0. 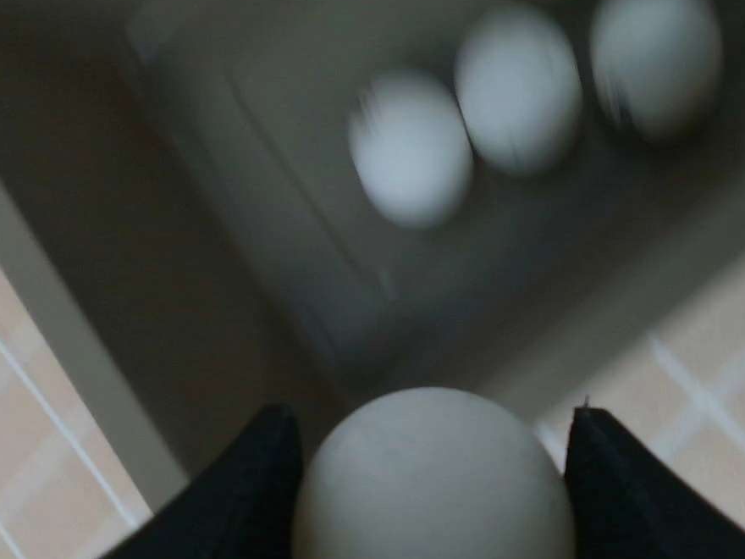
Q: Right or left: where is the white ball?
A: Right
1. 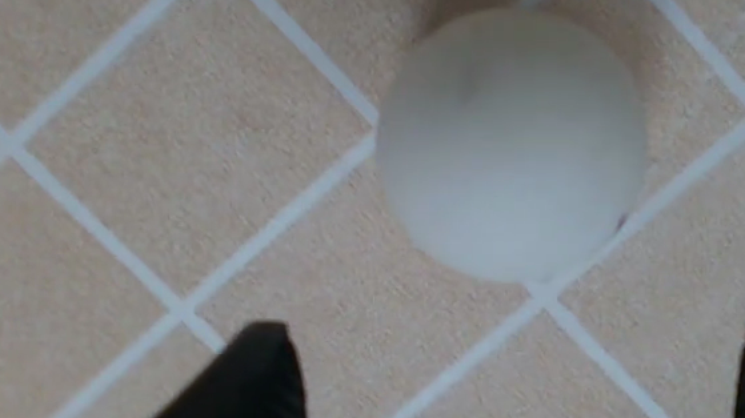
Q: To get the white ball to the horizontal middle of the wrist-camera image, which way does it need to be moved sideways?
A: Left
